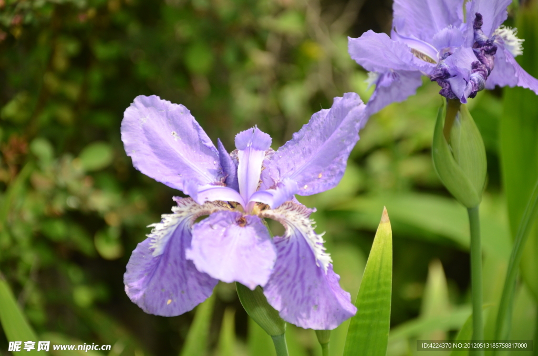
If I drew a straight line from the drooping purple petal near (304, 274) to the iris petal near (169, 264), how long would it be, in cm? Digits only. 5.2
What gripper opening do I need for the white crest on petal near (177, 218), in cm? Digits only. 1.2
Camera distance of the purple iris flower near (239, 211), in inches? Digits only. 9.0
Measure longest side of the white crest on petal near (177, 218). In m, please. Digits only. 0.031
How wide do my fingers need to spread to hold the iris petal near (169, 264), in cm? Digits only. 3.4
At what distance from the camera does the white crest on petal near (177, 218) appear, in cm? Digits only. 22.5
